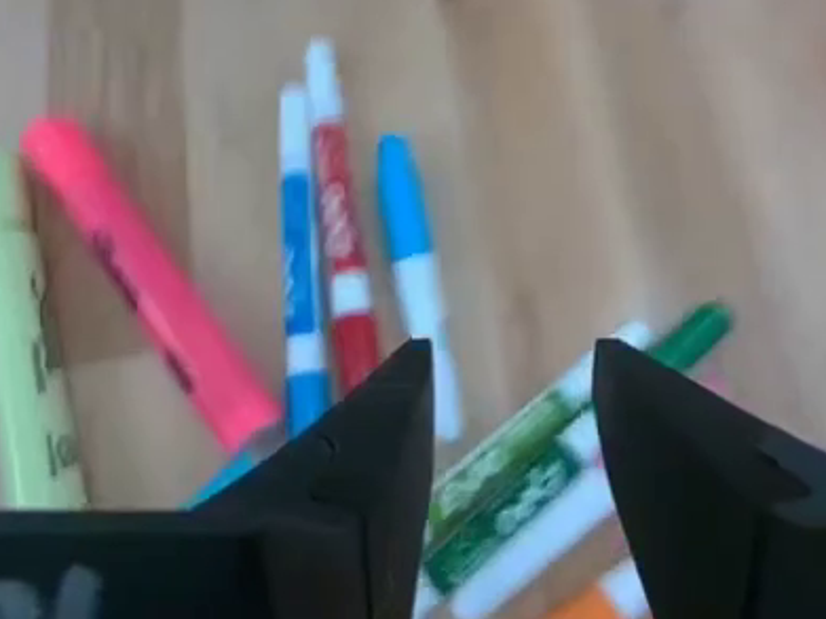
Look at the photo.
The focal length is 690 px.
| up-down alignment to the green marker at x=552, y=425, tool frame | down: 2.0 inches |
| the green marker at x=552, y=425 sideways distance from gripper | right: 0.6 inches |
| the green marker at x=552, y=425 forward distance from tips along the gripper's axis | 2.3 inches |
